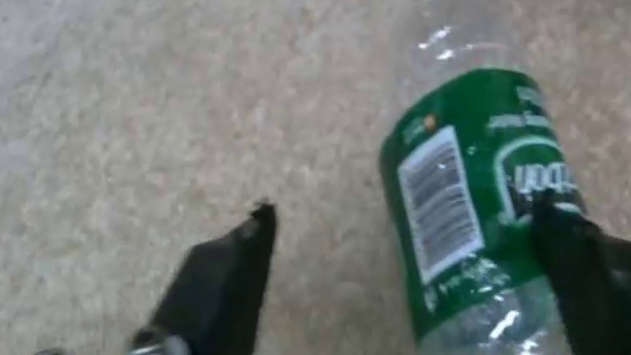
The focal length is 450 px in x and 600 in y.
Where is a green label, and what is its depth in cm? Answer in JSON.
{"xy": [470, 156], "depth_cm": 11.2}
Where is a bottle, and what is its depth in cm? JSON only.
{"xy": [442, 209], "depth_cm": 11.3}
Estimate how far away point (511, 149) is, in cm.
11.1
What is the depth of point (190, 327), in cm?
8.5
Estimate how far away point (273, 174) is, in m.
0.18
